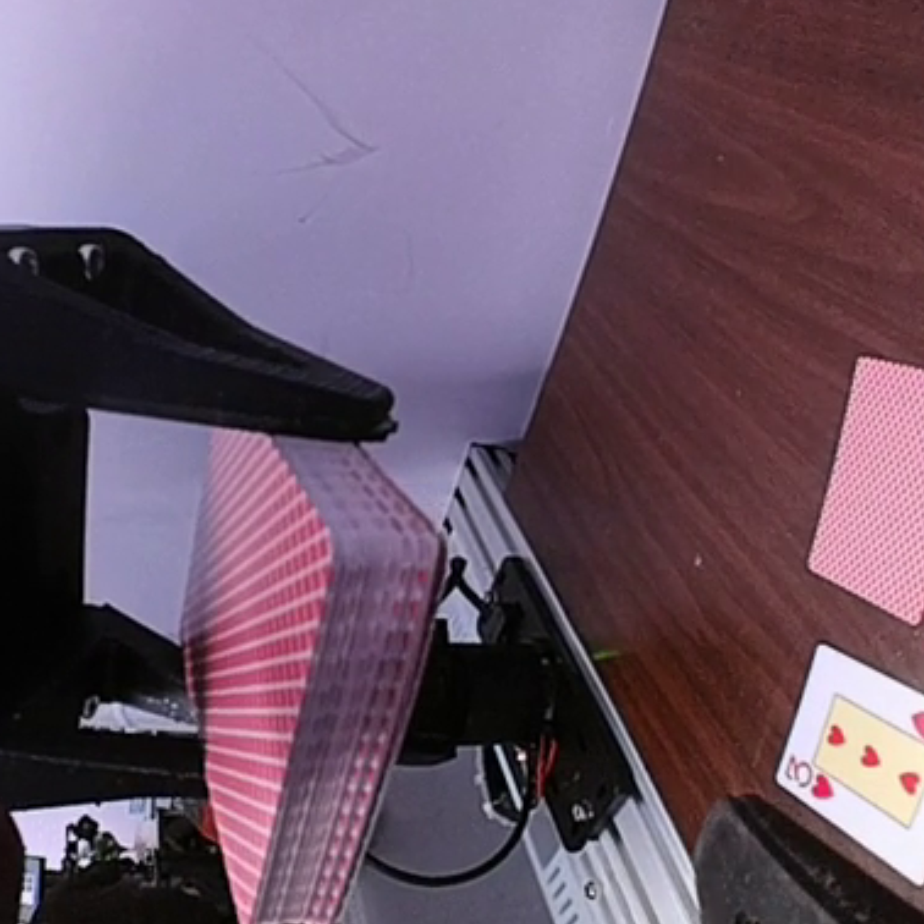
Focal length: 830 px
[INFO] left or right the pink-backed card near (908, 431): right
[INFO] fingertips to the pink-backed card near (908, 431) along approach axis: 6.7 in
